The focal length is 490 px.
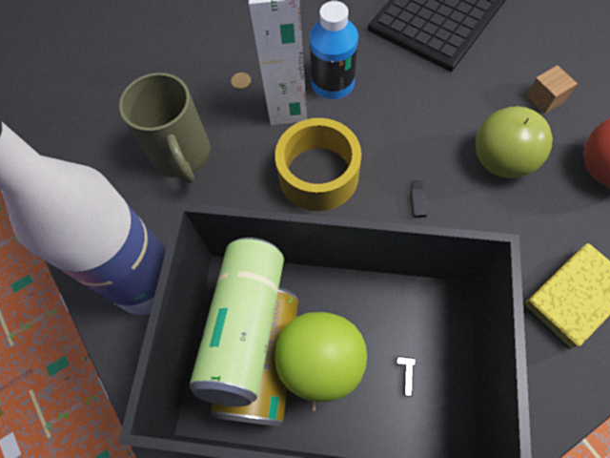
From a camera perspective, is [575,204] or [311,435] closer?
[311,435]

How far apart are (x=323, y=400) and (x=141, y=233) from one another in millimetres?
210

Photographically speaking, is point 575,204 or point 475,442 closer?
point 475,442

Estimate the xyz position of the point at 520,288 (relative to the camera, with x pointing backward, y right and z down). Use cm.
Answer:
(-39.5, 17.6, 4.9)

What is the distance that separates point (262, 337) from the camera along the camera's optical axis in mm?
389

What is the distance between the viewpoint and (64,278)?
0.54 meters

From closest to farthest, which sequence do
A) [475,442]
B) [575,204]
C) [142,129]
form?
[475,442] < [142,129] < [575,204]

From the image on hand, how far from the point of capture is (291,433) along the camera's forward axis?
46.7cm

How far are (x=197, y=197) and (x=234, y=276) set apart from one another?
0.20 metres

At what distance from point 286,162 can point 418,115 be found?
182 mm

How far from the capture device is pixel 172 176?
0.59 m

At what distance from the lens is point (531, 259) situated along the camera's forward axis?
52.9 centimetres

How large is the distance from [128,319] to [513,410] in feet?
1.25

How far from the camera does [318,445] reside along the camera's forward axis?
462mm

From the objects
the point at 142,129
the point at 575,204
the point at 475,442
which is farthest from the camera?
the point at 575,204

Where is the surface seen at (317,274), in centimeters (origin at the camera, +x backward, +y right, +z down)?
(-52.9, 1.4, 4.9)

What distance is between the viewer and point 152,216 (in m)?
0.57

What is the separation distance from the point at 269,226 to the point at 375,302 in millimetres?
151

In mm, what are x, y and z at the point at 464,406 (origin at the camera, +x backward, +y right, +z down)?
(-470, 155, 172)

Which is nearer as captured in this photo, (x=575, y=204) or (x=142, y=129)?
(x=142, y=129)

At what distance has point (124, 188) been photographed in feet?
1.92

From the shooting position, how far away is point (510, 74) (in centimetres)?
62.7

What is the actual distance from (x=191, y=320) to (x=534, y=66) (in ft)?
1.75
